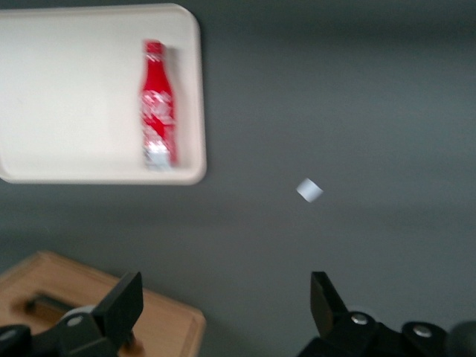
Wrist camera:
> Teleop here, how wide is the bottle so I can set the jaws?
About 5 cm, judging by the image.
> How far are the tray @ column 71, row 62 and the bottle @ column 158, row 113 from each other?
About 17 cm apart.
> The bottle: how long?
close to 19 cm
